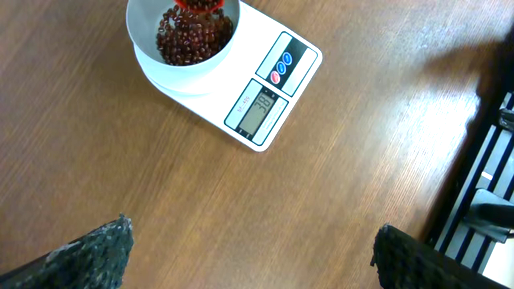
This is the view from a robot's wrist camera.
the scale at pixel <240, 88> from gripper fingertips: 0.251 m
